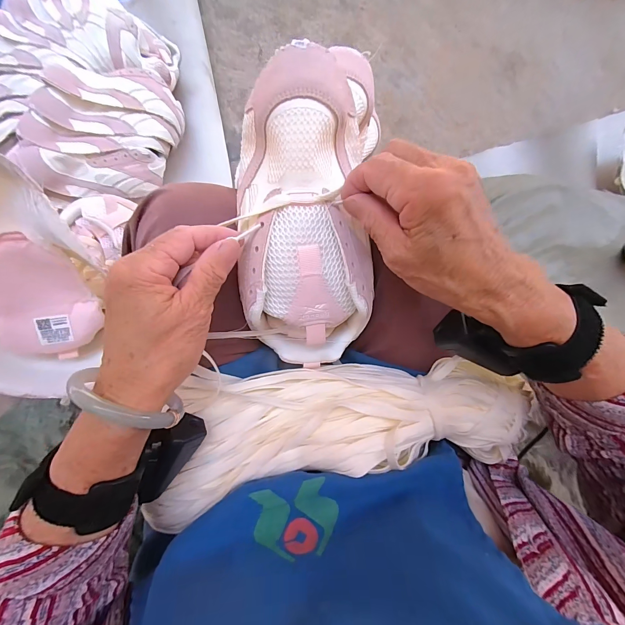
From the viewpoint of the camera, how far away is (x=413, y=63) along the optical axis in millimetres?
729

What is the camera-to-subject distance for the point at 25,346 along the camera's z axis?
0.28m

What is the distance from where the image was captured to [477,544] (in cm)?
19.6

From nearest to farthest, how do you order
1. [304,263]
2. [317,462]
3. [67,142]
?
[304,263] → [317,462] → [67,142]

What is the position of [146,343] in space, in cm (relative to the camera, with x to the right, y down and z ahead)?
(-9.1, 1.7, 17.1)

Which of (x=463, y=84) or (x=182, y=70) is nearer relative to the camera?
(x=182, y=70)

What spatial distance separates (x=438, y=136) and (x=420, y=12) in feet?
0.95

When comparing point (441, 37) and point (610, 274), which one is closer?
point (610, 274)

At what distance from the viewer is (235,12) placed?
0.68 m

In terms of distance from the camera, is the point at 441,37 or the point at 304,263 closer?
the point at 304,263

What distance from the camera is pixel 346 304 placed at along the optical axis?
0.24m

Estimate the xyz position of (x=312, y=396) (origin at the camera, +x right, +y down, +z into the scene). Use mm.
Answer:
(0, 72, 267)

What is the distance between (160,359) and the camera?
173mm

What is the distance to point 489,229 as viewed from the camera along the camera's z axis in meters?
0.17

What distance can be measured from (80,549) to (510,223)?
2.237ft

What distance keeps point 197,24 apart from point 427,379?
31.16 inches

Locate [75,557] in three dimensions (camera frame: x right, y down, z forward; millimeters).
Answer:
(-137, 142, 181)

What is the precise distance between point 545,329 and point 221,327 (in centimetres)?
22.3

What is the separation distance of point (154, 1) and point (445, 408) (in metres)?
0.89

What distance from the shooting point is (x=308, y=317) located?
234 millimetres

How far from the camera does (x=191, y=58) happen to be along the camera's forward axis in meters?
0.62

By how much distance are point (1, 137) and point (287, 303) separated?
64.4 cm

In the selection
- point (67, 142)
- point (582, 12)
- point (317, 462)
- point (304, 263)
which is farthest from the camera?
point (582, 12)
